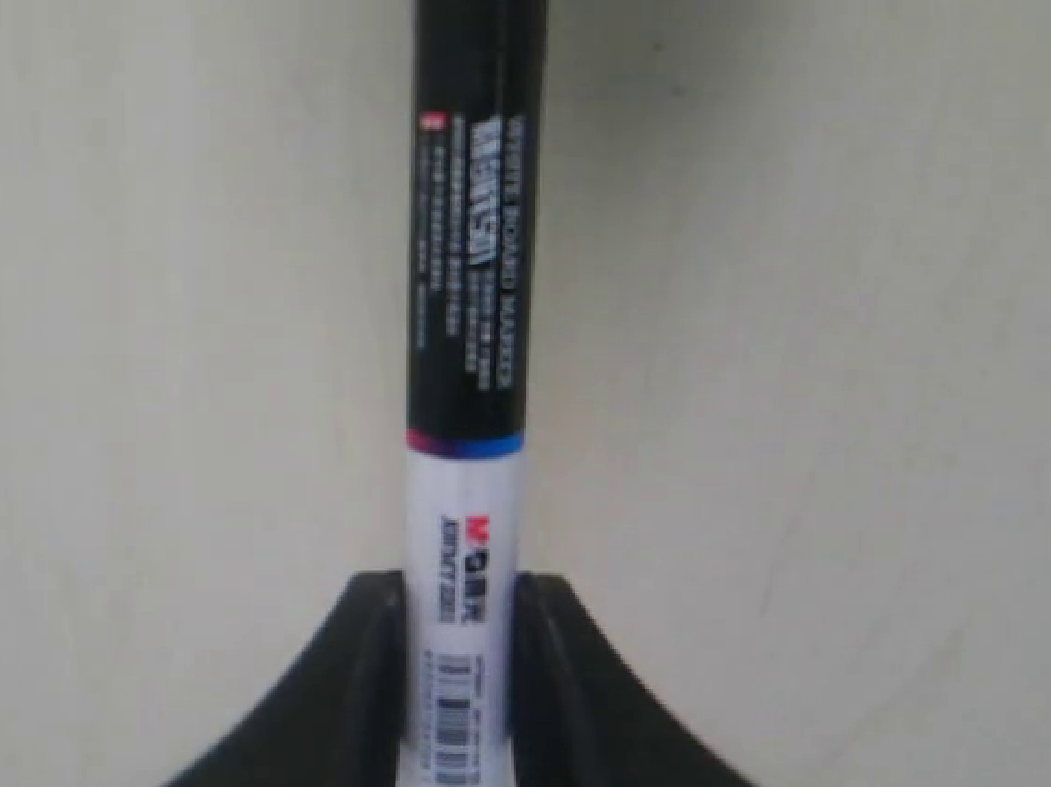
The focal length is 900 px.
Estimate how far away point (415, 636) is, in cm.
10.6
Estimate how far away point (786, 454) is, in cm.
14.0
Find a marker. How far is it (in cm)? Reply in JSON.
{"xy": [480, 46], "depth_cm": 8.9}
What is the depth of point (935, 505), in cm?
13.6
